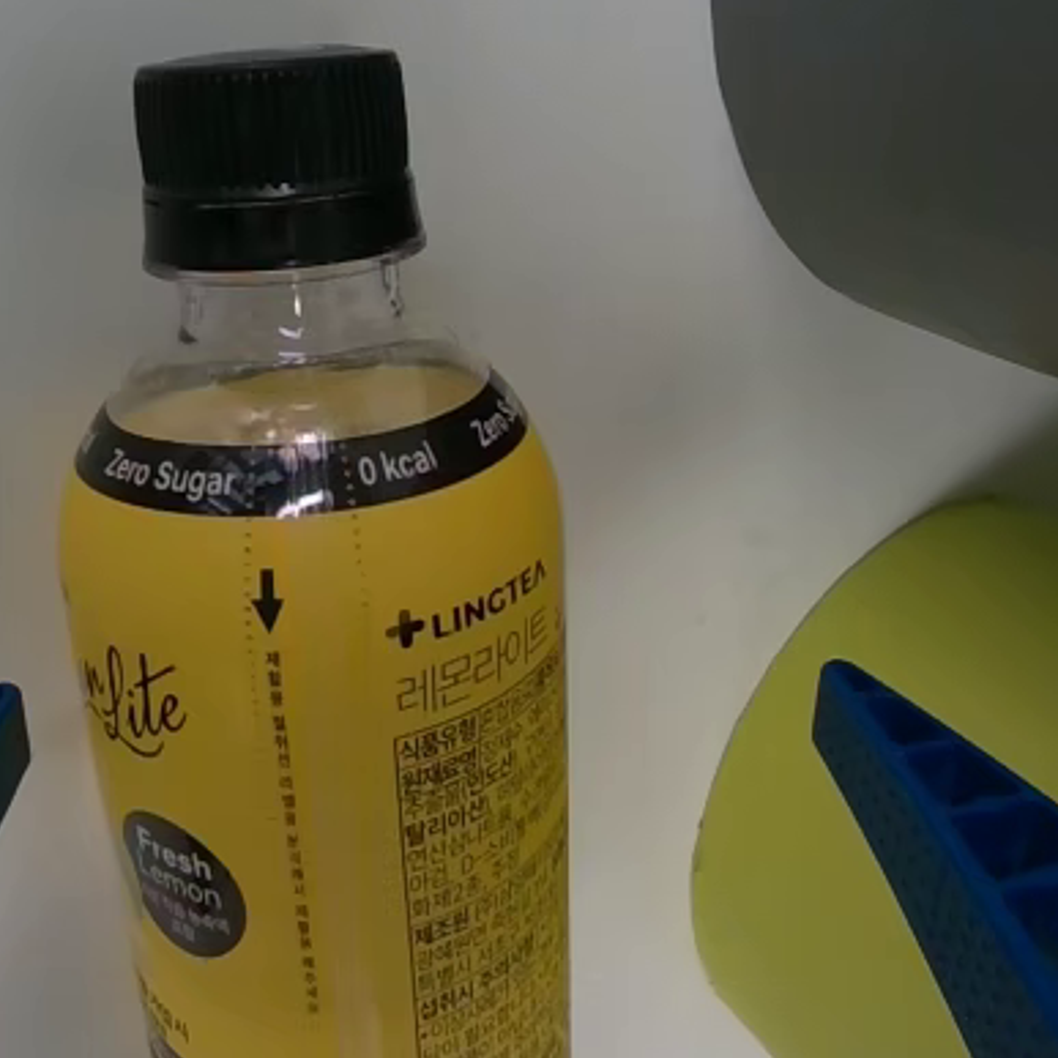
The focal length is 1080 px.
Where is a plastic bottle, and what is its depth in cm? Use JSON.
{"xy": [334, 805], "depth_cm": 11.5}
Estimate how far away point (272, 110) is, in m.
0.109
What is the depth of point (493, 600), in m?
0.116
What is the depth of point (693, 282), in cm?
20.5
